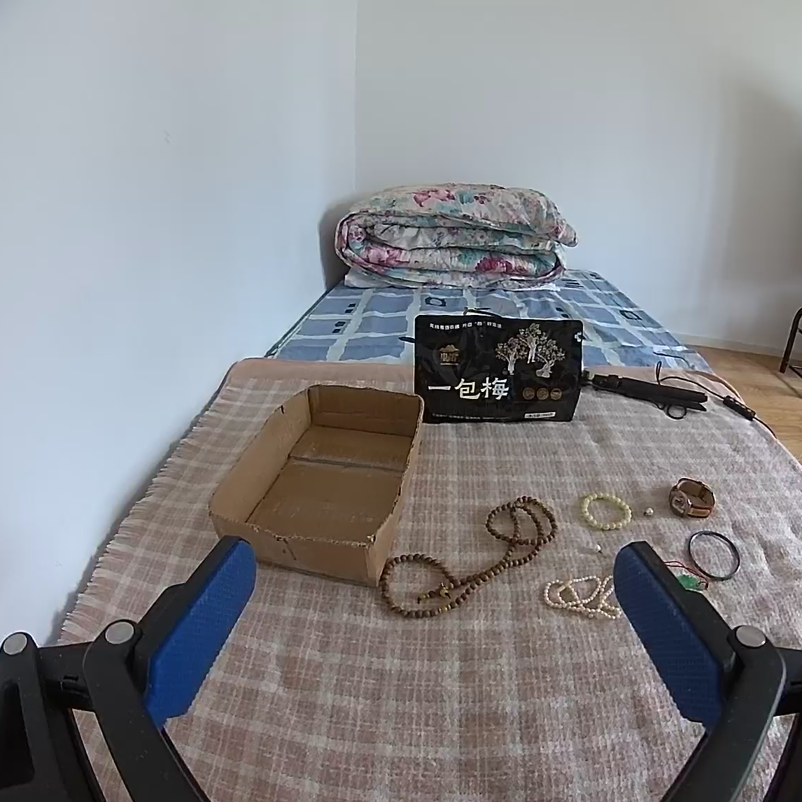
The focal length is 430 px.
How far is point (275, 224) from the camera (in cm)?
86.2
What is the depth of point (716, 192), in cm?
144.8
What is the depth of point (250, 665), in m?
0.29
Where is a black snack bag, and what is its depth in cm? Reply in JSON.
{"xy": [481, 364], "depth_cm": 58.0}
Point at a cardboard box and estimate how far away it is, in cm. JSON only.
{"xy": [313, 494], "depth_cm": 46.5}
